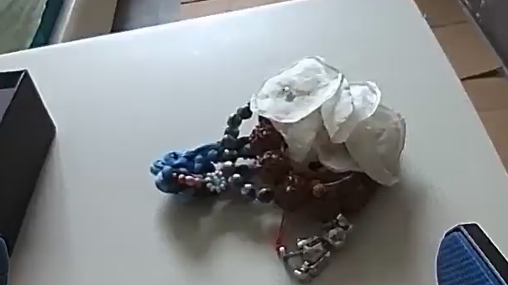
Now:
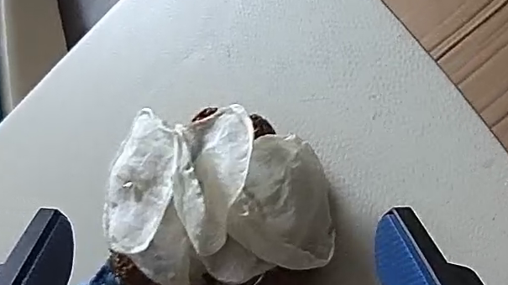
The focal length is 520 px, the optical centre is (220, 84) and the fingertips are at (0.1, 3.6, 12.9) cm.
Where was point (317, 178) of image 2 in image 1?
[401, 140]
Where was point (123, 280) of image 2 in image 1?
[252, 144]
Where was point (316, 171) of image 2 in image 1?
[402, 136]
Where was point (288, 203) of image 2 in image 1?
[384, 141]
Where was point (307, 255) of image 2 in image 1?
[387, 173]
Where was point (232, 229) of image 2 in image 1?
[352, 136]
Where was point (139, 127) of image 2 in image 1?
[305, 63]
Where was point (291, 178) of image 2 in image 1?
[389, 131]
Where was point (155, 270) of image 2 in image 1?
[290, 139]
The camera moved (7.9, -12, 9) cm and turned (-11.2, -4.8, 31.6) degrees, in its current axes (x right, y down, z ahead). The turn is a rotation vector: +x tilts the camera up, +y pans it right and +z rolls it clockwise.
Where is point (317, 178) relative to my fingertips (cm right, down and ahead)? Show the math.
Same point in image 1: (401, 140)
Lens distortion: small
Without the rotation = (401, 140) rotated by (11.2, 4.8, -31.6) degrees = (427, -78)
Shift in y = -78 − 178 = -256 px
Pixels from centre = -78 − 84 = -162 px
Depth = (focal length × move down − pixels from centre × move ahead) / shift = (520 × (-12) − (-162) × 9) / (-256) = (-6240 − (-1458)) / (-256) = -4782 / (-256) = 18.7 cm
Right of the camera ≈ 3.6 cm
Down from the camera ≈ 3.5 cm
From the fingertips = (right, down, depth) − fingertips = (3.6, 3.5, 18.7) − (0.1, 3.6, 12.9) = (3.5, -0.1, 5.8) cm
Between the fingers? no
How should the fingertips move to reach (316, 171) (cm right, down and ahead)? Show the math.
Same point in image 1: (402, 136)
Lens distortion: small
Without the rotation = (402, 136) rotated by (11.2, 4.8, -31.6) degrees = (426, -82)
Shift in y = -82 − 171 = -253 px
Pixels from centre = -82 − 84 = -166 px
Depth = (focal length × move down − pixels from centre × move ahead) / shift = (520 × (-12) − (-166) × 9) / (-253) = (-6240 − (-1494)) / (-253) = -4746 / (-253) = 18.8 cm
Right of the camera = (x − centre x) × depth / focal length = (316 − 220) × 18.8 / 520 = 3.5 cm
Down from the camera = (y − centre y) × depth / focal length = (171 − 84) × 18.8 / 520 = 3.1 cm
From the fingertips = (right, down, depth) − fingertips = (3.5, 3.1, 18.8) − (0.1, 3.6, 12.9) = (3.4, -0.5, 5.9) cm
Between the fingers? no
